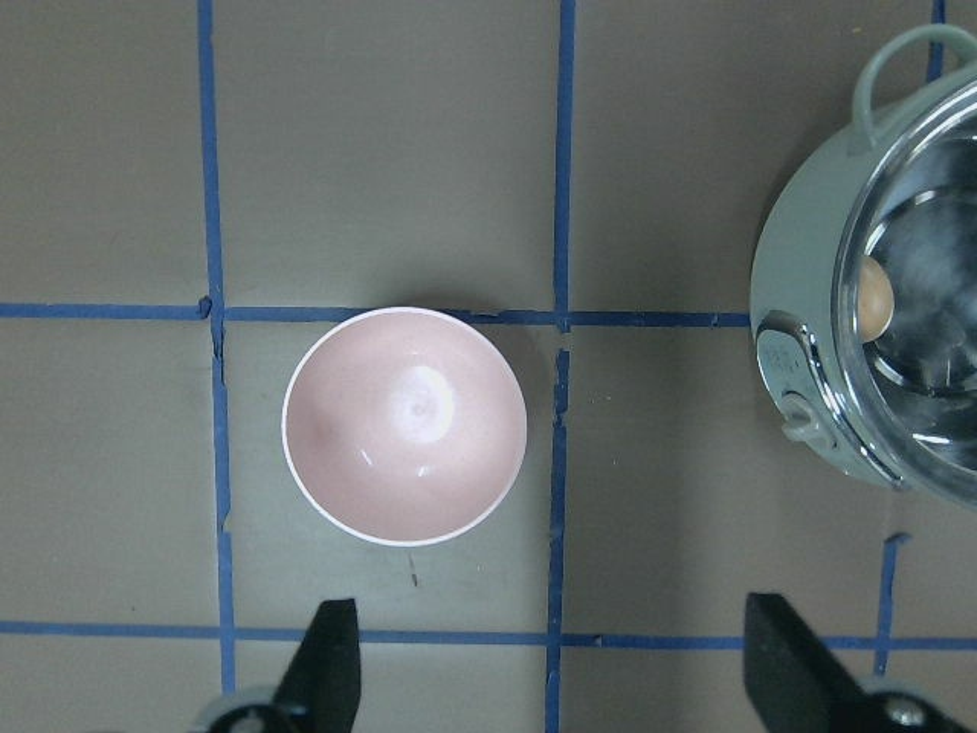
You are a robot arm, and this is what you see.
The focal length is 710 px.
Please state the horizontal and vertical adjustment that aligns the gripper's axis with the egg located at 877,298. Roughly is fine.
Right 0.21 meters, then up 0.07 meters.
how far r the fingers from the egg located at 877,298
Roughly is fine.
0.34 meters.
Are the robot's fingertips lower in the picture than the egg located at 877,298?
Yes.
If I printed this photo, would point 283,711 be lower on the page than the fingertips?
Yes.
